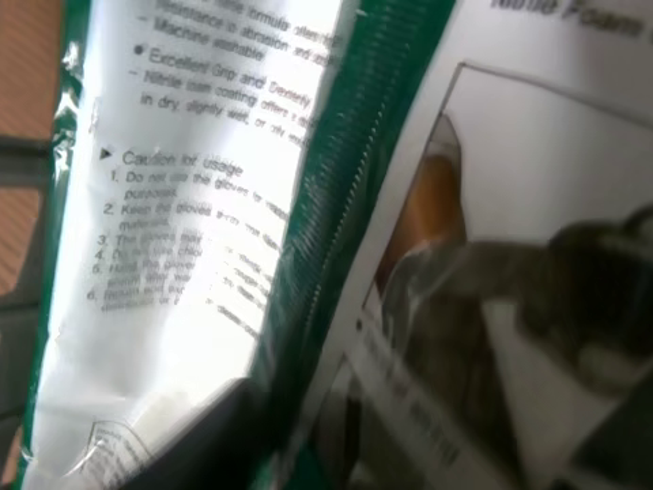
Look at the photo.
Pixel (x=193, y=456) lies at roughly 63 millimetres from the camera.
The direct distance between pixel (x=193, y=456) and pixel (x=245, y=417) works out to 19 millimetres.
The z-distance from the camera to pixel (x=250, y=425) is 84 millimetres.
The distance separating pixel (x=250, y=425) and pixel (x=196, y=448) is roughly 20 millimetres.
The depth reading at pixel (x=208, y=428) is 70 millimetres.
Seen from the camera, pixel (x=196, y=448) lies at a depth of 65 millimetres.
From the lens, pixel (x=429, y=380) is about 79 millimetres away.
